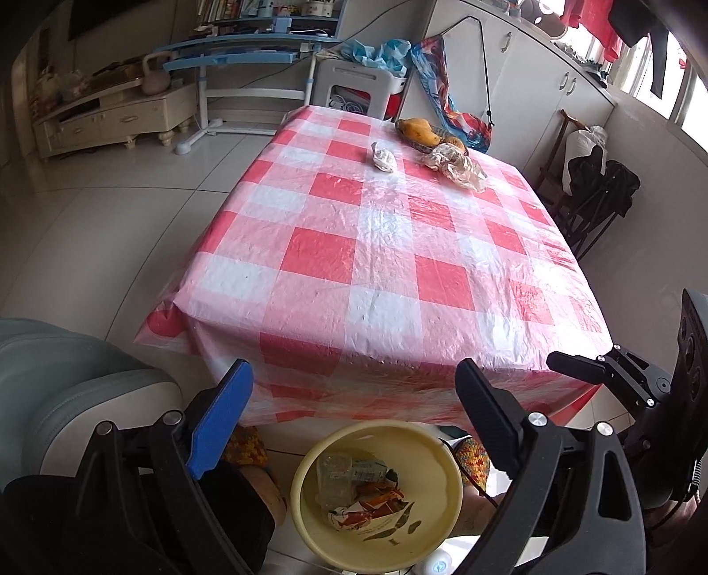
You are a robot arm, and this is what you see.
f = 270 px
1. Along the viewing direction, how far away is the surface at (380,289)?
(A) 76.7 in (B) 8.4 in (C) 36.7 in (D) 17.5 in
(B)
2. Find the depth of the white paper wad at (383,157).
(A) 6.5 in (B) 13.3 in
(B)
3. Camera distance of the surface at (387,181)?
(A) 33.8 in (B) 20.8 in (C) 55.0 in (D) 12.8 in
(D)
4. Estimate how far from the lens the mango at (417,129) is.
(A) 29.0 in (B) 8.7 in (C) 15.9 in (D) 52.9 in
(C)
5. distance camera the surface at (125,343)
(A) 19.7 in (B) 36.6 in
(A)
6. what depth is the surface at (360,70) at
(A) 73.1 in (B) 16.9 in (C) 35.1 in
(C)
